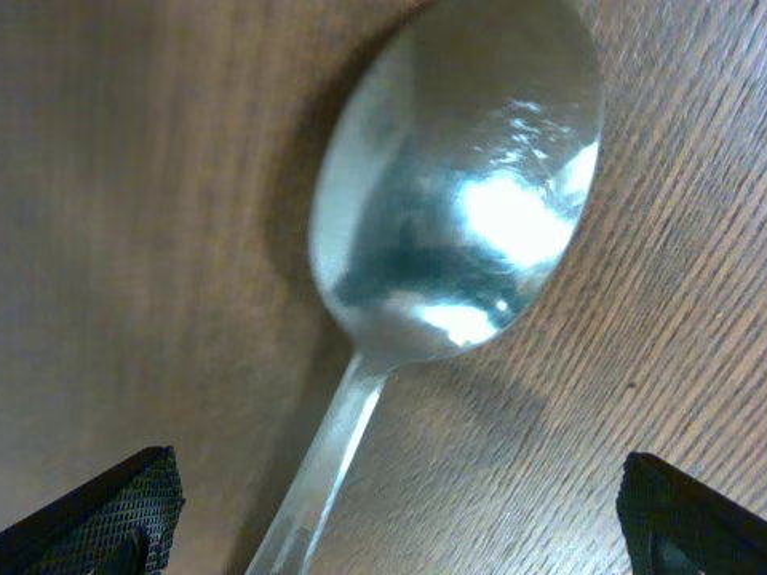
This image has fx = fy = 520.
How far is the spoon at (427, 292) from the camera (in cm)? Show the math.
True span ≈ 3.6 cm
Opposite edges: (310, 259), (516, 317)
Span in the image = sqrt((516 - 310)^2 + (317 - 259)^2) = 214 px
Distance from the camera = focal length * true span / span in the image = 520 * 3.6 / 214 = 8.7 cm
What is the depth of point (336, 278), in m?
0.089
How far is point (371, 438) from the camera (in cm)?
12.2
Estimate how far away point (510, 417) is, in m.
0.115
